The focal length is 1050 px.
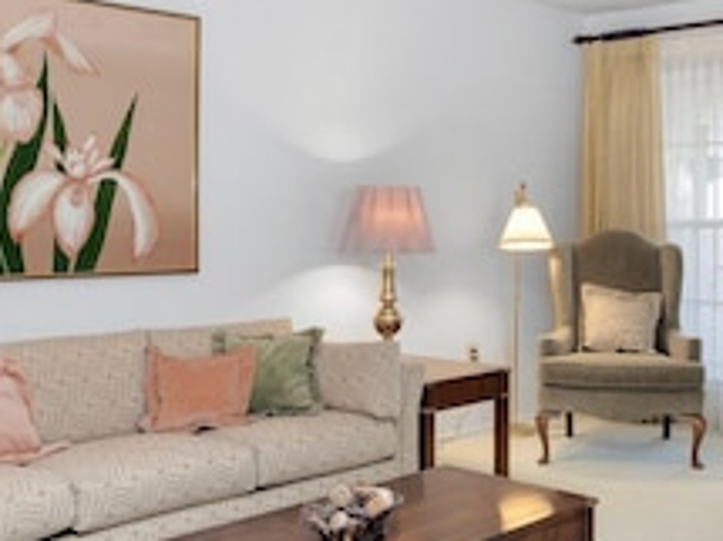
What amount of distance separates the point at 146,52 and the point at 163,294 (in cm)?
97

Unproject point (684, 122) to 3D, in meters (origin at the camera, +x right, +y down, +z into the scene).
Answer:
(1.89, -0.86, 5.92)

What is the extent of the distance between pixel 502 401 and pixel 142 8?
7.37 ft

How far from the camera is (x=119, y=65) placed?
4255mm

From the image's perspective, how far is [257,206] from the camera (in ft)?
15.7

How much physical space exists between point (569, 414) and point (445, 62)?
198cm

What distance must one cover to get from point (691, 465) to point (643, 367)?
1.72 ft

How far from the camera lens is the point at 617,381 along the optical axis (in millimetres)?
5041

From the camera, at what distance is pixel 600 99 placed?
6.20 m

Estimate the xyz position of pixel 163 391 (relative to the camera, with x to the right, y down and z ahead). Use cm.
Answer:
(-70, 44, 402)

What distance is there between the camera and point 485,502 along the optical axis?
3.11 m

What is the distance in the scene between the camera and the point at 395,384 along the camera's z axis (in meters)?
4.18

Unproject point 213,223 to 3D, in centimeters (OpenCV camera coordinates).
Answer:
(-60, -20, 460)

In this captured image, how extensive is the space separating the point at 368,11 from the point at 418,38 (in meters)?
0.37

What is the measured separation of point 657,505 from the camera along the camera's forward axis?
4304 mm

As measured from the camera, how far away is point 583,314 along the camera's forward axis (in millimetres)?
5538

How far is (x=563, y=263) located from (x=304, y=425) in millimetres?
2233

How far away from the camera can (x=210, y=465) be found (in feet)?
11.6

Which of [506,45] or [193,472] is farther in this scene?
[506,45]
